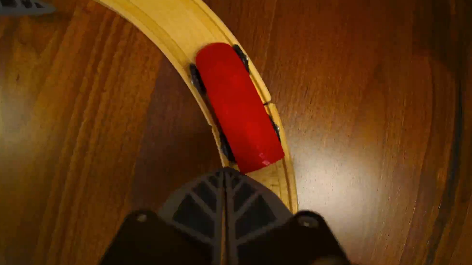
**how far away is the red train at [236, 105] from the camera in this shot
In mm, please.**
Around 116 millimeters

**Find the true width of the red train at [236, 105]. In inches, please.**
Around 1.0 inches

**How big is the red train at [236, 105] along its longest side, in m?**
Around 0.071 meters

